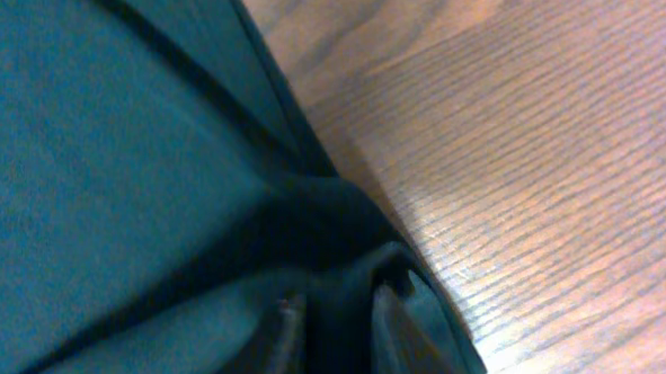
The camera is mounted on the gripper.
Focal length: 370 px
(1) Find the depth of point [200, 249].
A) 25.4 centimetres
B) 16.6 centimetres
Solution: B
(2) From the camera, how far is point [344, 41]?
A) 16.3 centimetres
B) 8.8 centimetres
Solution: A
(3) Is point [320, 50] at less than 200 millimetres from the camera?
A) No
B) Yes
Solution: B
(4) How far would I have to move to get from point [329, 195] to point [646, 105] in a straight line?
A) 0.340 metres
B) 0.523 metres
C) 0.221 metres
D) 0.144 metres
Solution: D
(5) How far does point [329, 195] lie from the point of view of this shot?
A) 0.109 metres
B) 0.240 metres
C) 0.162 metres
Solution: C
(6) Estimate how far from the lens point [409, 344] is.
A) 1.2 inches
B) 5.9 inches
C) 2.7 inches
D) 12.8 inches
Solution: C
